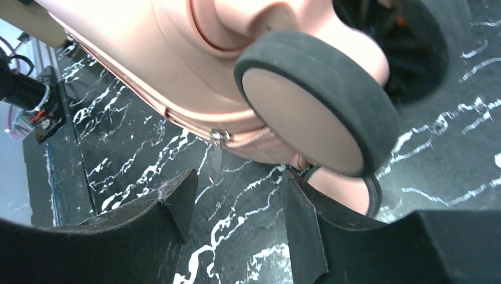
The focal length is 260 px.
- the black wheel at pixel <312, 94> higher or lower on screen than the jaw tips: Higher
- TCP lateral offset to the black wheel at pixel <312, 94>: Right: 2.2 centimeters
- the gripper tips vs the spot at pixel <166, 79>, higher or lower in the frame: Lower
